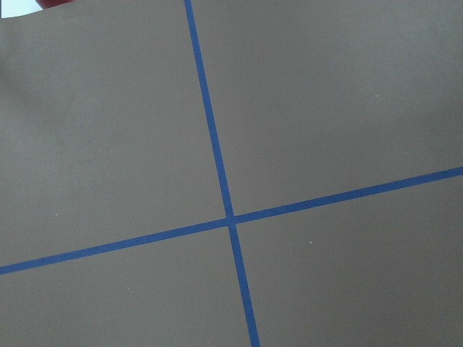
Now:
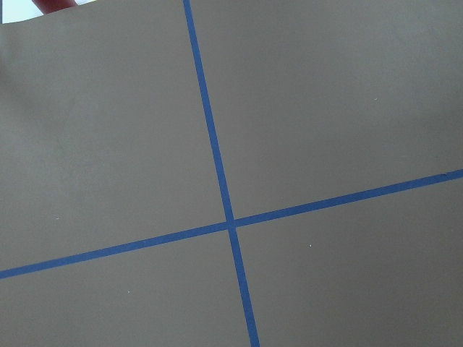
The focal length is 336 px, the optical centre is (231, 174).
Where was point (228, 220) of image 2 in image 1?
[228, 217]
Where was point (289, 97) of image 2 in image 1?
[289, 93]
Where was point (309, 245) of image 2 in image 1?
[310, 242]
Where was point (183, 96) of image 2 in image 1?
[183, 92]
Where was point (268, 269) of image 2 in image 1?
[267, 266]
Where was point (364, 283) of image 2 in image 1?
[364, 280]
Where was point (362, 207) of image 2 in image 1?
[362, 204]
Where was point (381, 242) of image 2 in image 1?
[381, 239]
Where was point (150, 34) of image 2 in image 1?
[150, 29]
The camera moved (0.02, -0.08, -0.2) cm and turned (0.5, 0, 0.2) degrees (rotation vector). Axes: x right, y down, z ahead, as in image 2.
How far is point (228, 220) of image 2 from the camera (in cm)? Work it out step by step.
In image 1: (228, 217)
Lens distortion: small
Corrected for the turn = (228, 217) rotated by (-0.5, 0, -0.2) degrees = (228, 220)
Shift in x = 228 - 228 = 0 px, too small to triangulate
Depth by eye ≈ 42.8 cm
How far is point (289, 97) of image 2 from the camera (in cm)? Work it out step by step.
In image 1: (289, 93)
Lens distortion: small
Corrected for the turn = (289, 93) rotated by (-0.5, 0, -0.2) degrees = (289, 96)
Shift in y = 96 - 97 = -1 px, too small to triangulate
Depth by eye ≈ 46.2 cm
